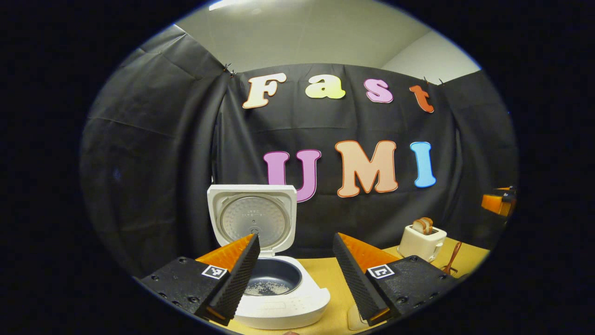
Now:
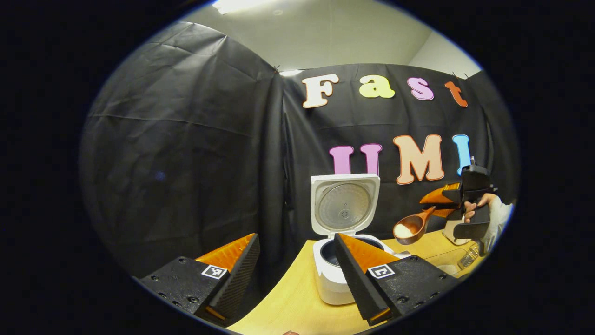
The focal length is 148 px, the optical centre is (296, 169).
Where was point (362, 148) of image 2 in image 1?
[299, 154]
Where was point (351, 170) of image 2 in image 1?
[284, 179]
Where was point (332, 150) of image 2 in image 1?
[266, 156]
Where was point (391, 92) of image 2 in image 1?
[341, 93]
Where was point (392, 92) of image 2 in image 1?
[342, 93]
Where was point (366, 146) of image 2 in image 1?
[304, 152]
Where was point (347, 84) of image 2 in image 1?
[294, 84]
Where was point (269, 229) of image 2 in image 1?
[194, 239]
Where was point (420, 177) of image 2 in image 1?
[367, 189]
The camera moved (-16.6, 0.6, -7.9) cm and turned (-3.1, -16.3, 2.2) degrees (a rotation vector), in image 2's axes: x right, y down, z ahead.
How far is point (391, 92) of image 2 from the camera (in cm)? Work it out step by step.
In image 1: (341, 93)
Lens distortion: too large to triangulate
Depth by eye ≈ 66.2 cm
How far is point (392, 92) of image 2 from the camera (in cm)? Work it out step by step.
In image 1: (342, 93)
Lens distortion: too large to triangulate
Depth by eye ≈ 65.7 cm
